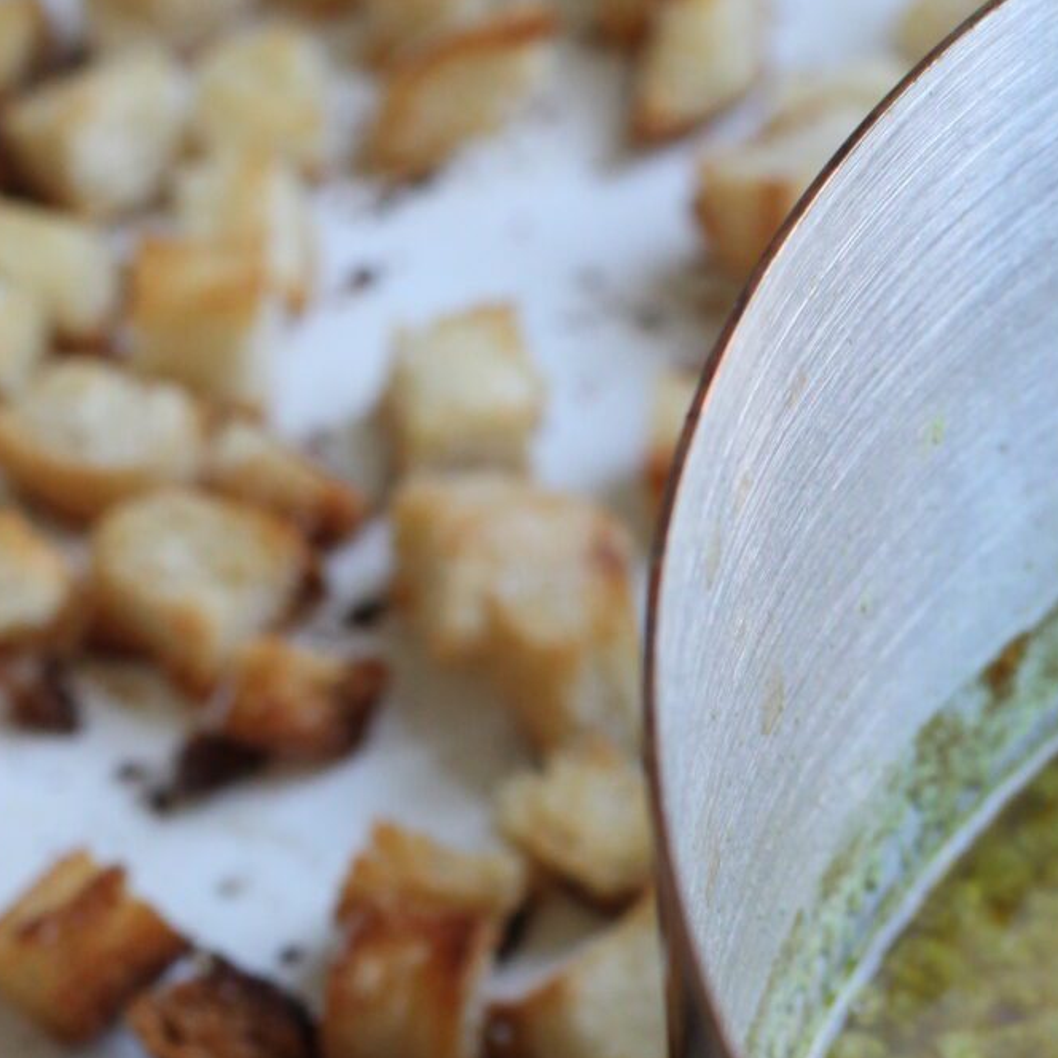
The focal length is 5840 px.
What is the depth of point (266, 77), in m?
0.571
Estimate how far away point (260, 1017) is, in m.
0.493
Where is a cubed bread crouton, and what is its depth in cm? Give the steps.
Pixel: (520, 598)
Endpoints: (418, 483), (631, 732)
Apparent size = √((631 − 418)² + (732 − 483)²) = 328 px
Real size ≈ 2.9 cm
Distance = focal length × real size / apparent size = 5840 × 2.9 / 328 = 51.6 cm
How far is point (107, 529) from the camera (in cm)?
52.9
